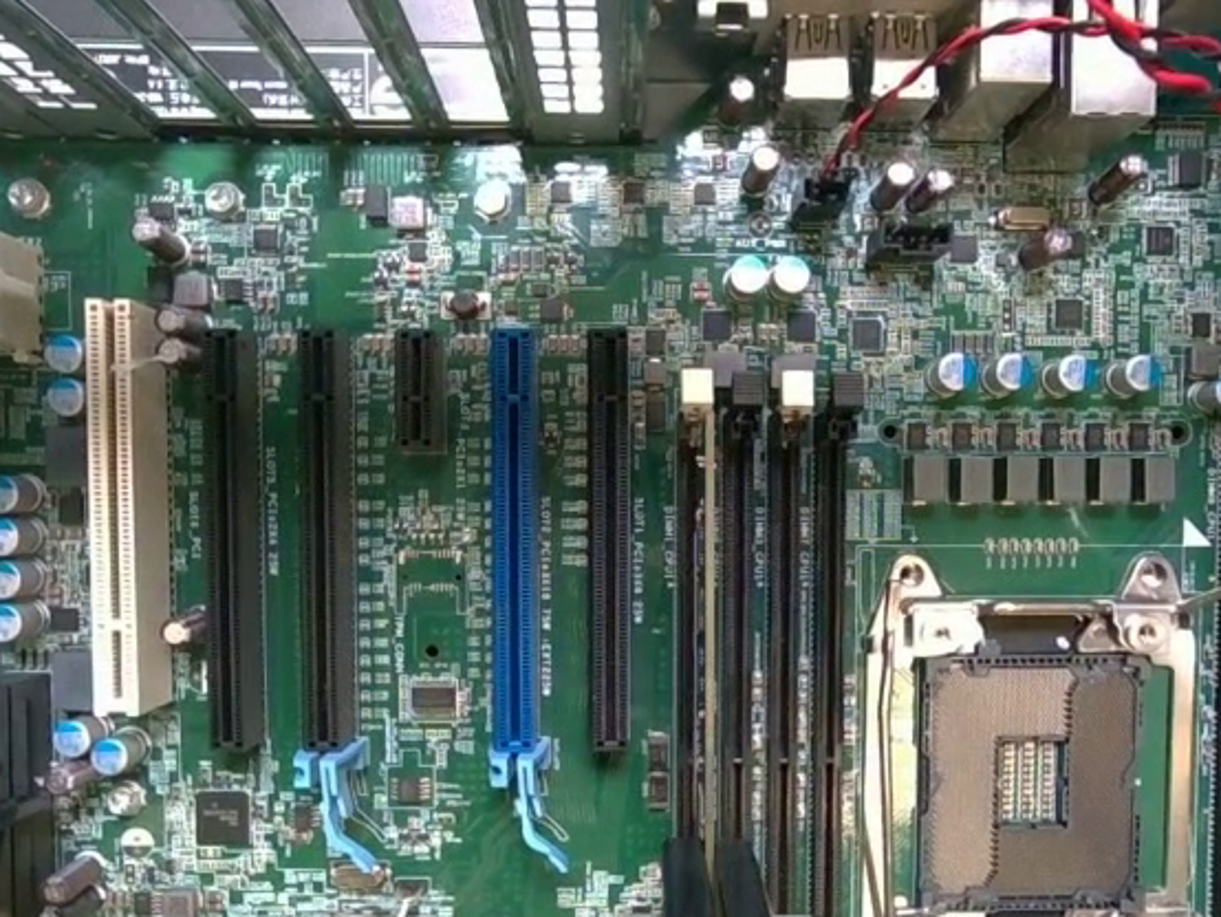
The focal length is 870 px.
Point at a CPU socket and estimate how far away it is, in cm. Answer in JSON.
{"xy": [1034, 761], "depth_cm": 19.8}
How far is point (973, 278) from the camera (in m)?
0.196
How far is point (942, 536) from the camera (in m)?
0.197
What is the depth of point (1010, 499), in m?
0.192
